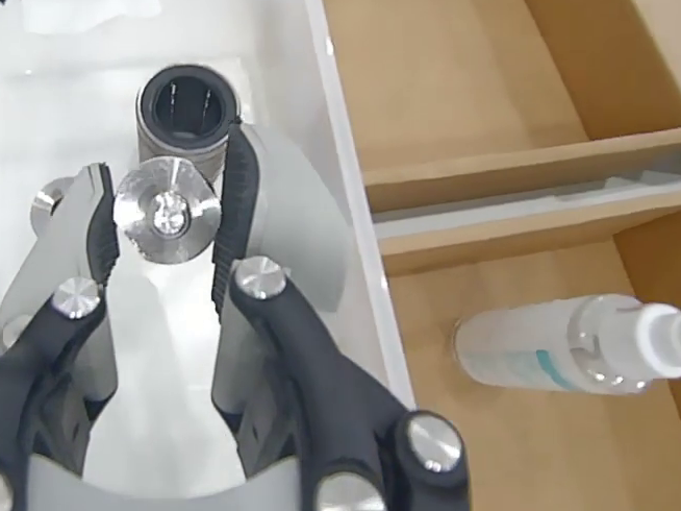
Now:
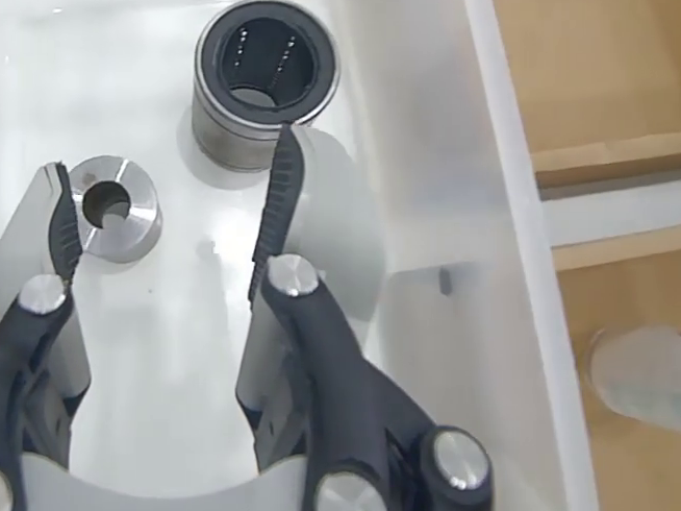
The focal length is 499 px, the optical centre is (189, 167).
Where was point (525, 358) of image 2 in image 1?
[362, 305]
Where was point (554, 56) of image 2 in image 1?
[421, 106]
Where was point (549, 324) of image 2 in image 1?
[373, 278]
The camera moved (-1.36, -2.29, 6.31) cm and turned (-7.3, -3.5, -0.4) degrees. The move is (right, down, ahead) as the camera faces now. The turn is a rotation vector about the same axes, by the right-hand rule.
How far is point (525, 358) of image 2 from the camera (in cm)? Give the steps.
Same point in image 1: (362, 305)
Lens distortion: too large to triangulate
Estimated depth ≈ 13.5 cm
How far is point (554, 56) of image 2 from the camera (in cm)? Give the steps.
Same point in image 1: (421, 106)
Lens distortion: too large to triangulate
Estimated depth ≈ 24.4 cm
